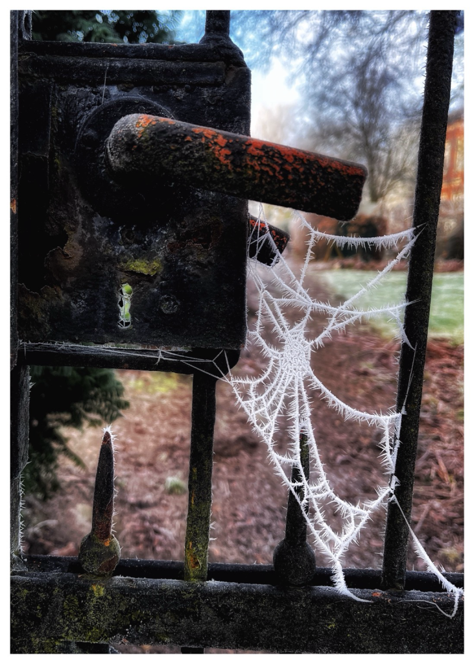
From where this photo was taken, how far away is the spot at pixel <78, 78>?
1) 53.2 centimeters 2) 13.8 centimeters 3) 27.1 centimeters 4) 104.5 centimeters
3)

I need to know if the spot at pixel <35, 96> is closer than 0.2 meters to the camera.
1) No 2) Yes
1)

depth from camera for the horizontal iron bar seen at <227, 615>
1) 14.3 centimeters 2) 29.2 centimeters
2)

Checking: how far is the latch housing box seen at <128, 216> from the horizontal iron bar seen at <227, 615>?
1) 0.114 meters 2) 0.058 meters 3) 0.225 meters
3)

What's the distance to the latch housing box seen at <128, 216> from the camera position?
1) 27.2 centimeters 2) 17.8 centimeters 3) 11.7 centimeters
1)

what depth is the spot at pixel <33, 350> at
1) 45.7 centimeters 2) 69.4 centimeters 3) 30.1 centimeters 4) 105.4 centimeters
3)

